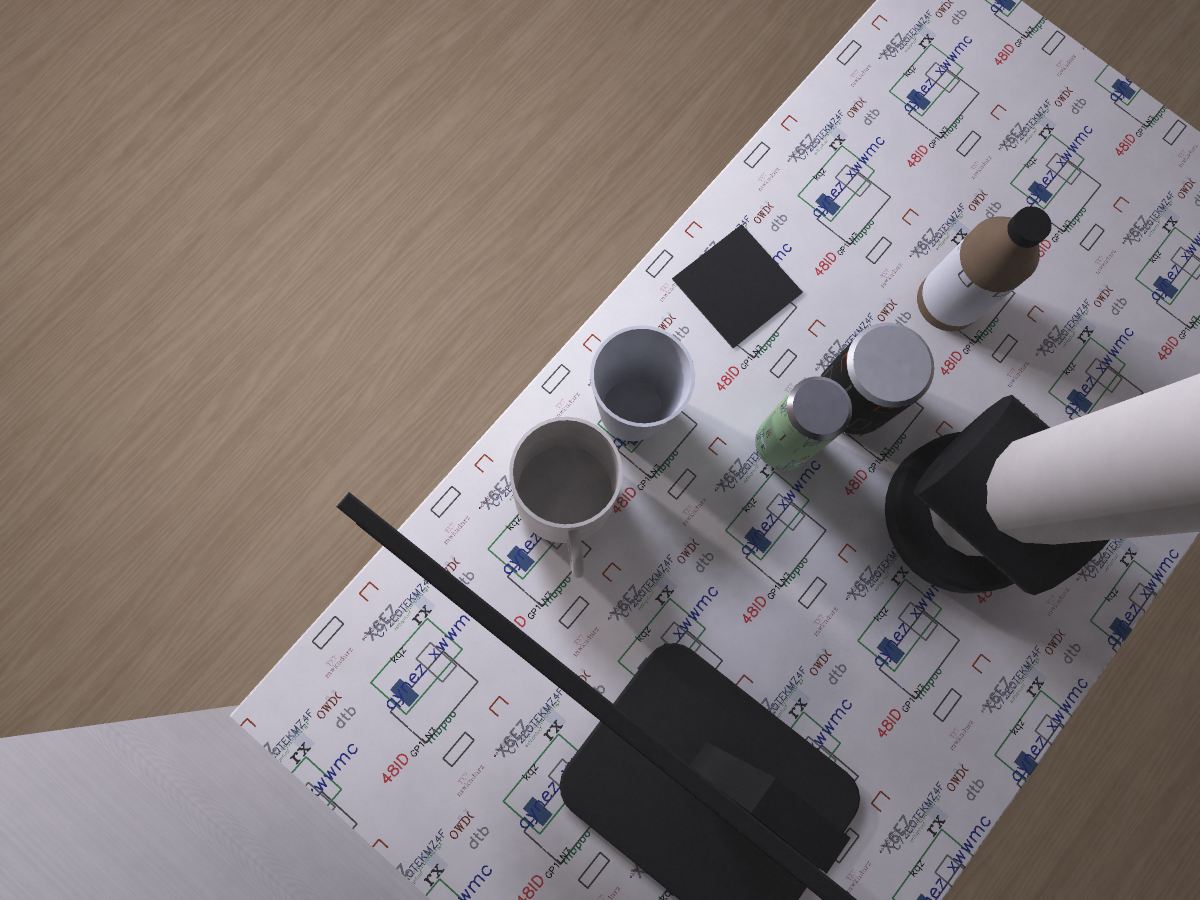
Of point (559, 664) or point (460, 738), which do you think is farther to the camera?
point (460, 738)

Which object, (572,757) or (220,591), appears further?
(220,591)

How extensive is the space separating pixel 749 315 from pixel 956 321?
191mm

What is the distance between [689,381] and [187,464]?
1.218 m

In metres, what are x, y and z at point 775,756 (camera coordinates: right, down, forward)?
(0.151, 0.263, 0.852)

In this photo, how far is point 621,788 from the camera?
0.840m

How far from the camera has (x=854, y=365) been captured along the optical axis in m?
0.823

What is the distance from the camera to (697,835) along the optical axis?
0.835 metres

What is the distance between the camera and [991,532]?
0.768m

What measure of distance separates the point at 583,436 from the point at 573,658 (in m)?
0.196

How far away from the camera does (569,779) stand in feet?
2.756

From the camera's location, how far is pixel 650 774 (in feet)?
2.769

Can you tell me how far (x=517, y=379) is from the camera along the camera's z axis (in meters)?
1.796

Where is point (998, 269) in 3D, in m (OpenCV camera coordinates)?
(0.331, -0.150, 0.824)

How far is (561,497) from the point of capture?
2.940ft

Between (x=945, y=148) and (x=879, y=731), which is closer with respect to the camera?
(x=879, y=731)

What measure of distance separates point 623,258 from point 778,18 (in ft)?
1.980

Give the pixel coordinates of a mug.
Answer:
(565, 482)

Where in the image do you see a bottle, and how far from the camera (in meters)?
[983,269], 0.831 meters
